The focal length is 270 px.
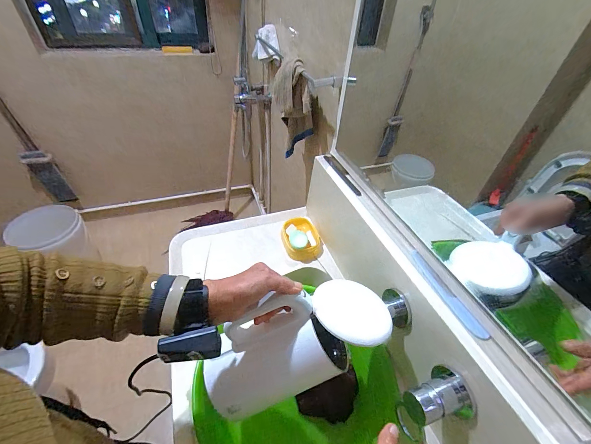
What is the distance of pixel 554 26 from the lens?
1.389 meters

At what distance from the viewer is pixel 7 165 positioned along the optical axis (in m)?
1.420

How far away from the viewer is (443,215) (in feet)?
2.934

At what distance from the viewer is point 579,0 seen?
1.250 metres

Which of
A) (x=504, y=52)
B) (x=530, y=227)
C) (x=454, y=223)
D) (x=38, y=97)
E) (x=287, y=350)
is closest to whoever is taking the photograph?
(x=287, y=350)

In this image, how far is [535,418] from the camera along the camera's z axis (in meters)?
0.320

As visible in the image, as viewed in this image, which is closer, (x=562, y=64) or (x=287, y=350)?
(x=287, y=350)

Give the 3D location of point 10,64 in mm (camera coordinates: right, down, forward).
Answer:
(-1288, -711, 1233)

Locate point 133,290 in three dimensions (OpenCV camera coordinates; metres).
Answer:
(-0.188, 0.079, 0.316)

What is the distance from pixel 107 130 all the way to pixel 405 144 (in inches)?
84.70

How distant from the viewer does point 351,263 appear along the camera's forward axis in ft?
2.519

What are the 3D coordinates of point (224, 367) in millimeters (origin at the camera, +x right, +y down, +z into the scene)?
(-116, 239, 449)

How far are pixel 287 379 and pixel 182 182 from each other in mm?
1937

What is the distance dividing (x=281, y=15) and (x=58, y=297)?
107.2 cm

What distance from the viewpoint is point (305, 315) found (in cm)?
42.0

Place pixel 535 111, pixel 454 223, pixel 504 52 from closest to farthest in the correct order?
pixel 454 223, pixel 535 111, pixel 504 52

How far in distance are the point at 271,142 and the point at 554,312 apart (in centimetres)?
137.5

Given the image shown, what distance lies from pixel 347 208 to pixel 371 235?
0.331ft

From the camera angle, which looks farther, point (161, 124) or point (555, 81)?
point (161, 124)

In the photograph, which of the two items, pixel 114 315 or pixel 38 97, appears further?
pixel 38 97

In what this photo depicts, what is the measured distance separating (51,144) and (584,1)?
2834 millimetres

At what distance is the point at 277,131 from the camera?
4.854 feet

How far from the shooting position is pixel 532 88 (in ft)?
5.044
